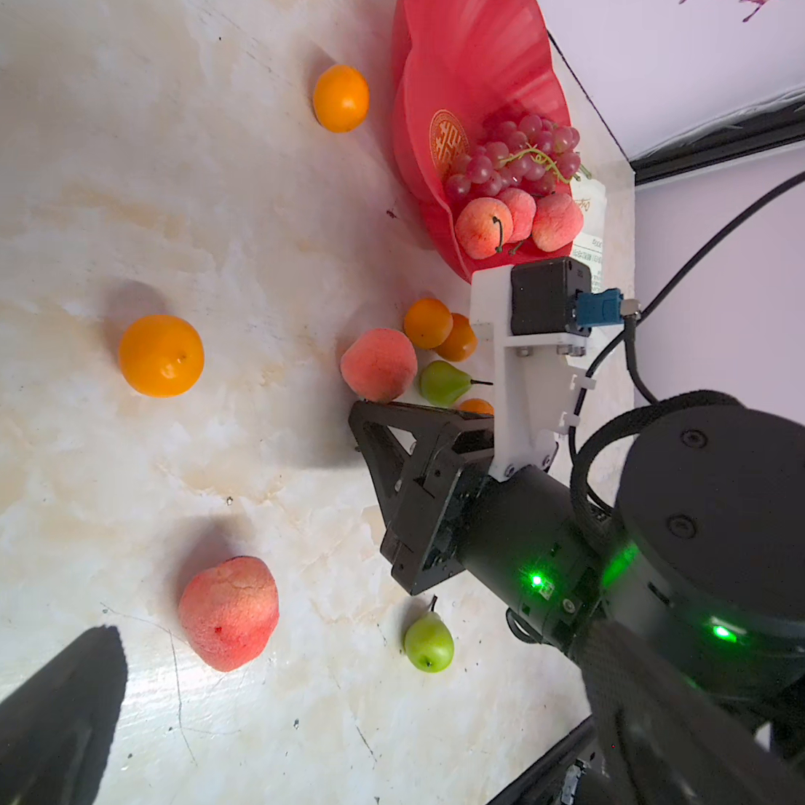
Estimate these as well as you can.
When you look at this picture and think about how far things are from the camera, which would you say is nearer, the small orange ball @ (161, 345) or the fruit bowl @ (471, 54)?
the small orange ball
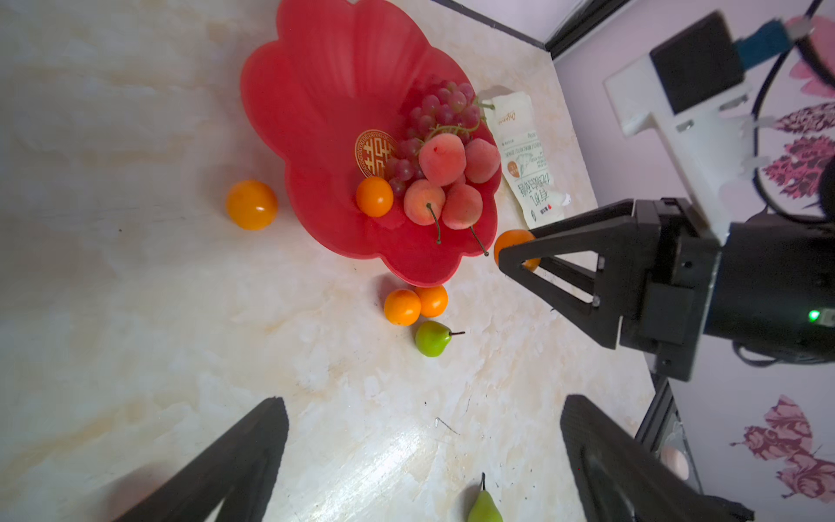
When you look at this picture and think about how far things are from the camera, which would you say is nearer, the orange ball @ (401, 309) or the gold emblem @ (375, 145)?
the orange ball
